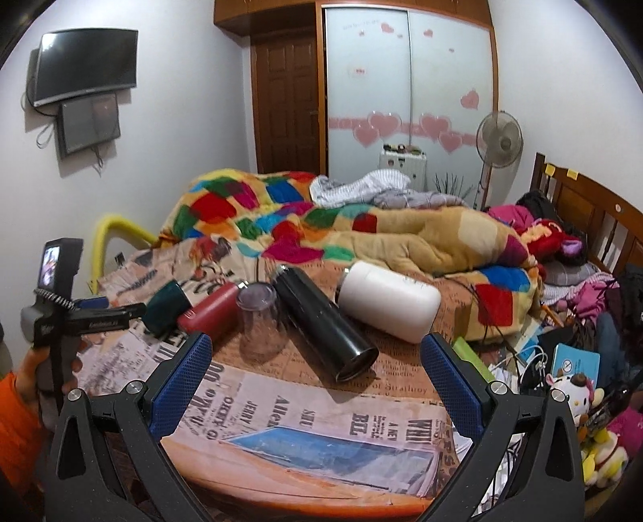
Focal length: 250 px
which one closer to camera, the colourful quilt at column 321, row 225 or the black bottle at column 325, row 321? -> Should be the black bottle.
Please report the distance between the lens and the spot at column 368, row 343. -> Looks like 272 mm.
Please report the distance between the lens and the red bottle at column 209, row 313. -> Somewhere near 324 mm.
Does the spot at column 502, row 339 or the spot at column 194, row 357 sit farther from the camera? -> Looks like the spot at column 502, row 339.
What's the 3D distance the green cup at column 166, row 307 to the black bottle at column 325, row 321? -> ~254 mm
